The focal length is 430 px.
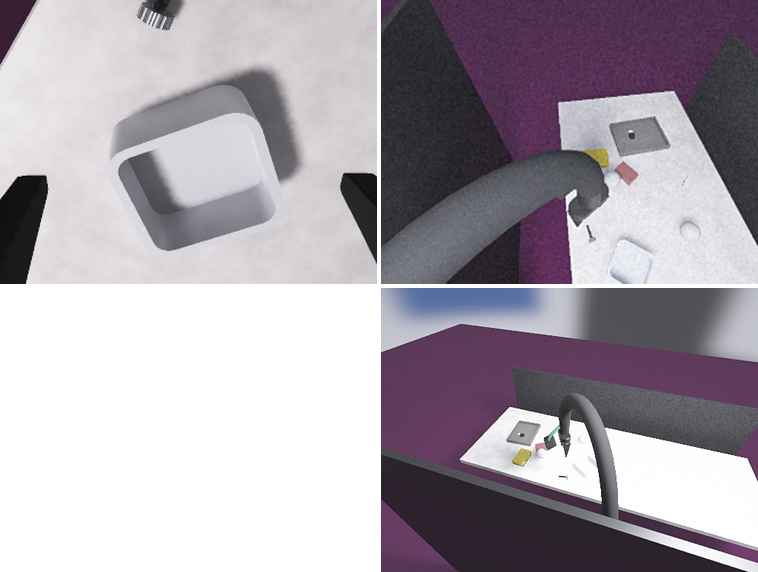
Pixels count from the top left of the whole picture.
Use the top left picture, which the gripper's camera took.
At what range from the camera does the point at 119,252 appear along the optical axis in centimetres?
40.5

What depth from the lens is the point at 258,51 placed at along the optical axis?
1.028 feet

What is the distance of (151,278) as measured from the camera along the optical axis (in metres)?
0.427

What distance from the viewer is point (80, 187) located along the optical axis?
36.0 centimetres

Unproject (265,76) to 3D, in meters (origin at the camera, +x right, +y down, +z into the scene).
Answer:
(0.057, -0.049, 0.325)

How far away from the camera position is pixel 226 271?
16.96 inches

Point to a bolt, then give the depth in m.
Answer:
(157, 9), 0.272 m

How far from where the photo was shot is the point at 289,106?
34.1 cm

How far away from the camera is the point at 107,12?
28.4 cm

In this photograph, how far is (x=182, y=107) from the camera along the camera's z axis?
1.027ft
